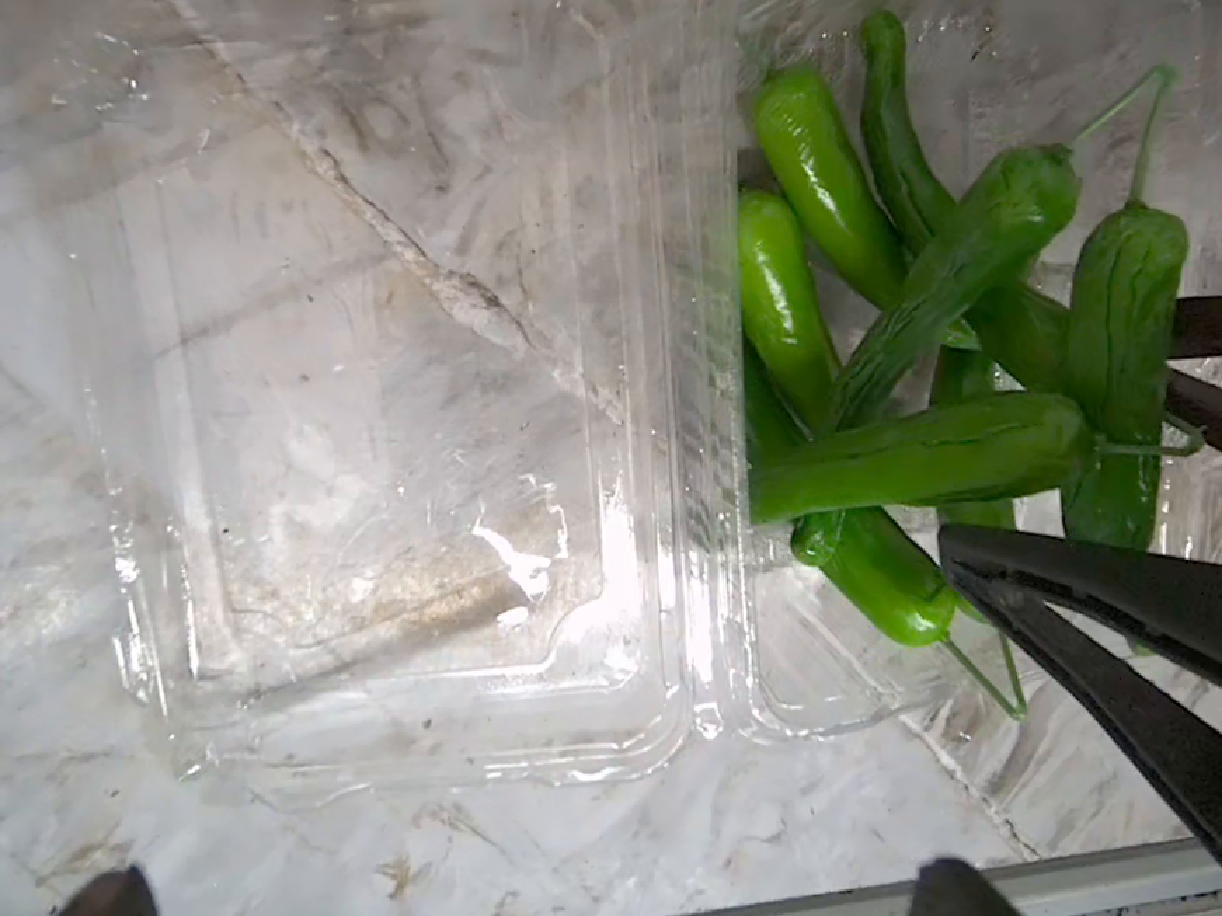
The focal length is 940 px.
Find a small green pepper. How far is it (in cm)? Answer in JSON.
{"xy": [991, 446], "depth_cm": 20.3}
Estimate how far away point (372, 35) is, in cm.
21.9
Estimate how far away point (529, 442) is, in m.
0.25
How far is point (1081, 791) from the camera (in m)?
0.33
